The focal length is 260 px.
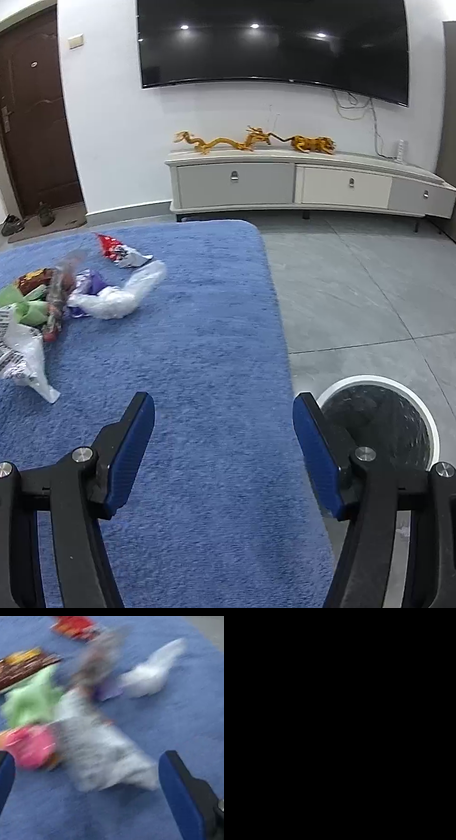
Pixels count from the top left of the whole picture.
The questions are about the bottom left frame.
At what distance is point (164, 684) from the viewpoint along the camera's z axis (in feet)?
1.009

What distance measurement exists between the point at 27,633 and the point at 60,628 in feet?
0.169

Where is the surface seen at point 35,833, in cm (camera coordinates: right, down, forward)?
(-5.6, 8.3, 18.2)

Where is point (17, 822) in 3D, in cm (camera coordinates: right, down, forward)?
(-7.1, 7.6, 18.5)

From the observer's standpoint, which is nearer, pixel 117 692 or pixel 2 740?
pixel 2 740

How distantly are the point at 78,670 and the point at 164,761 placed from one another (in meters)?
0.161

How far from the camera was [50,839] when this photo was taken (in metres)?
0.181

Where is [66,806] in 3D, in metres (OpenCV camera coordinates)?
(-0.035, 0.064, 0.201)

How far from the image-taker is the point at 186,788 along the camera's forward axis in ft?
0.305

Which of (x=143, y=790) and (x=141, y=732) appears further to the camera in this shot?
(x=141, y=732)

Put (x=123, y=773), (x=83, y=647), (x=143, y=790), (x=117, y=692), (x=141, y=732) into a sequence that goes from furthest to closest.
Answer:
1. (x=83, y=647)
2. (x=117, y=692)
3. (x=141, y=732)
4. (x=143, y=790)
5. (x=123, y=773)

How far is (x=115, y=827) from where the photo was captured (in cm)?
19.3

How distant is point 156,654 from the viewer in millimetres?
291

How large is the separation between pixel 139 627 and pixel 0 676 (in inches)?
9.56

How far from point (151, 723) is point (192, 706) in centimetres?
5.8

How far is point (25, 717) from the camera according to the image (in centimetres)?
22.3

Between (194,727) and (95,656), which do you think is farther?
(194,727)

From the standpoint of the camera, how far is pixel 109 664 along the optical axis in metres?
0.237

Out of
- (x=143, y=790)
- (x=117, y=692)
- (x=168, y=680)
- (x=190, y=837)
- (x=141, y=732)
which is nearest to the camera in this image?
(x=190, y=837)

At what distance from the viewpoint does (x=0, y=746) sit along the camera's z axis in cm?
19.4

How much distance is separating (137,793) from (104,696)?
0.112 meters

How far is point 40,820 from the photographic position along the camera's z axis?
0.189m

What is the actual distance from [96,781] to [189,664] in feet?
0.781
